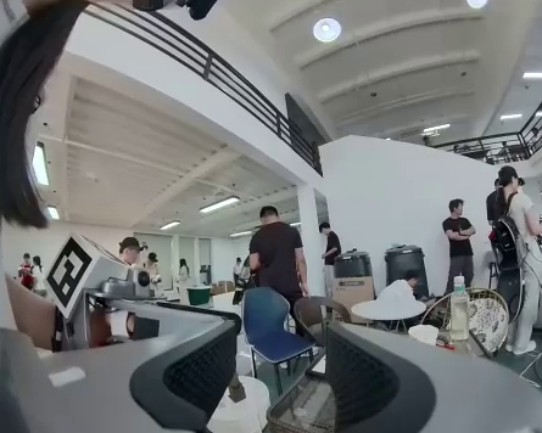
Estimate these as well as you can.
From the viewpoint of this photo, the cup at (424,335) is 41 centimeters away.
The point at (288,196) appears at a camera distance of 393 centimeters.
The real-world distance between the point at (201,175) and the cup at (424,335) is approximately 289 centimeters.
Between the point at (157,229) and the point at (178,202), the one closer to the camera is the point at (178,202).
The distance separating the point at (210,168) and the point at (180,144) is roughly 50 centimeters.
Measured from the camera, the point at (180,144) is 220 centimeters away.
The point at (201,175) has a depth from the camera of 265 centimeters.
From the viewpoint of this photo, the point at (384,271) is 286 centimeters away.
